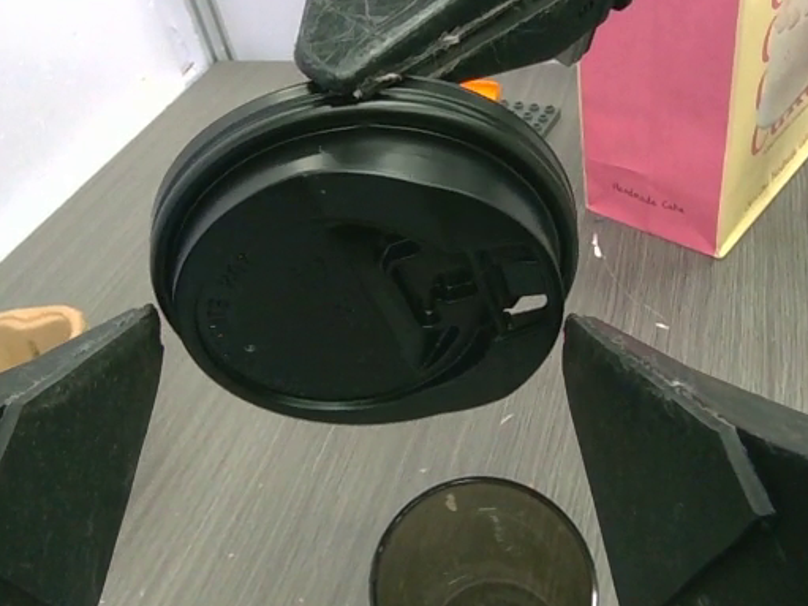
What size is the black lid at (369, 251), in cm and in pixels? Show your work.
Physical span ≈ 8.0 cm
Opposite edges: (152, 251), (574, 251)
Apparent span = 574 - 152 = 422 px
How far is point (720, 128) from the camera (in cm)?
42.5
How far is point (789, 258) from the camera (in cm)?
47.2
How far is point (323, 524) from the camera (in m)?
0.396
